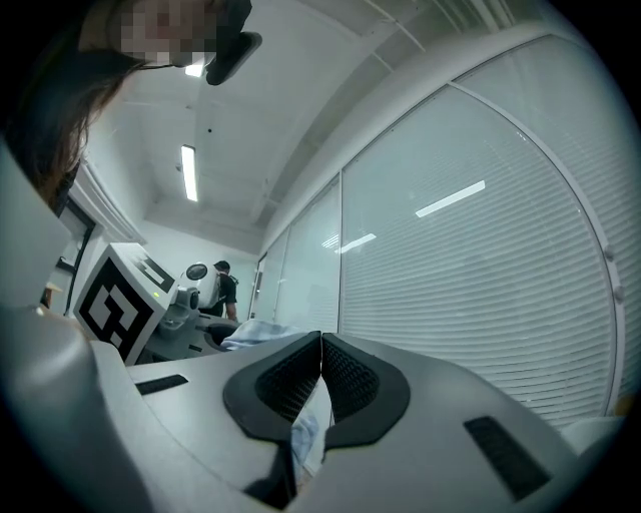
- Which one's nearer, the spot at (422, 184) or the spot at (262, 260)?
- Looking at the spot at (422, 184) and the spot at (262, 260), what sits nearer the lens is the spot at (422, 184).
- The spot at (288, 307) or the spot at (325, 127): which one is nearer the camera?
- For the spot at (288, 307) versus the spot at (325, 127), closer to the camera is the spot at (288, 307).
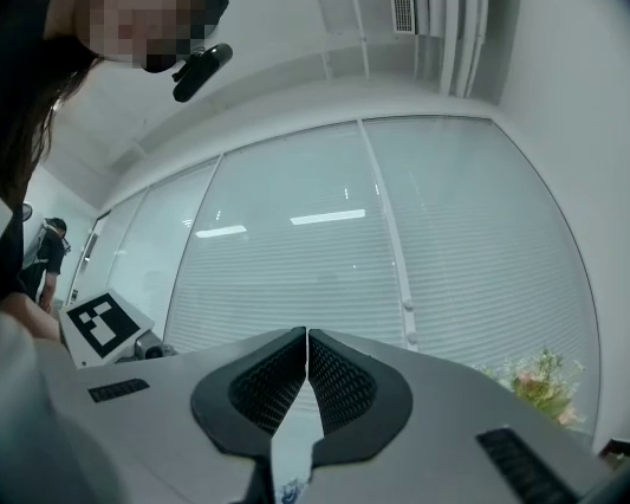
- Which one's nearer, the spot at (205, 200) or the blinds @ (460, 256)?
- Looking at the spot at (205, 200) and the blinds @ (460, 256), what sits nearer the lens is the blinds @ (460, 256).
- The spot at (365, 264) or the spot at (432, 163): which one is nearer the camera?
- For the spot at (365, 264) versus the spot at (432, 163), closer to the camera is the spot at (365, 264).
